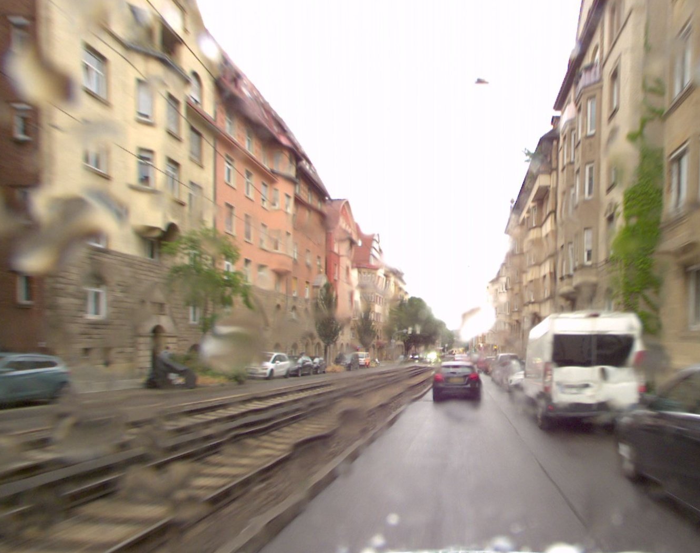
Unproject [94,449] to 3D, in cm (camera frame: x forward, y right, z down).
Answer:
(825, -377, 264)

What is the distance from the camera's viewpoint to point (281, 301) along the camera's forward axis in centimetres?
4777

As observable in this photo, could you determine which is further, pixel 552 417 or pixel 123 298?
pixel 123 298

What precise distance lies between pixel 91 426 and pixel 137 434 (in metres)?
0.93

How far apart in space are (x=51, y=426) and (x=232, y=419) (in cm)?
354

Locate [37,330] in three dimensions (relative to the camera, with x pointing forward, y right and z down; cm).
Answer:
(2309, -1220, 237)

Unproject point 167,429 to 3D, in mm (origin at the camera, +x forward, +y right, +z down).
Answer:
(11775, -3898, 3386)

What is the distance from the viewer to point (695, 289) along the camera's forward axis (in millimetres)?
13825

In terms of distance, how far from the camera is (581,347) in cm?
958

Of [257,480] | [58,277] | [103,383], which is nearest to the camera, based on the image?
[257,480]

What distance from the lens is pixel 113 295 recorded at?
26.3 m

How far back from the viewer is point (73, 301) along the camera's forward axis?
23.9m

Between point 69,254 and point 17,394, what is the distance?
1006 centimetres

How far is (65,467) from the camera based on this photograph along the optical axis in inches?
263

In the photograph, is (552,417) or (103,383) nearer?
(552,417)

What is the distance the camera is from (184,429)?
10597 millimetres

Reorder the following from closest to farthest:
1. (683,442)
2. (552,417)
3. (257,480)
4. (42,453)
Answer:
(683,442) → (257,480) → (42,453) → (552,417)

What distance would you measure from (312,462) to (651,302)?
1779cm

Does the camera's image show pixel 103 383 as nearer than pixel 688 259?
No

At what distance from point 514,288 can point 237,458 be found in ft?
176

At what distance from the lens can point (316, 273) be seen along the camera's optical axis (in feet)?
192

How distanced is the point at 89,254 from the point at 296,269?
27622 millimetres

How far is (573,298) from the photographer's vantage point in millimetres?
27969
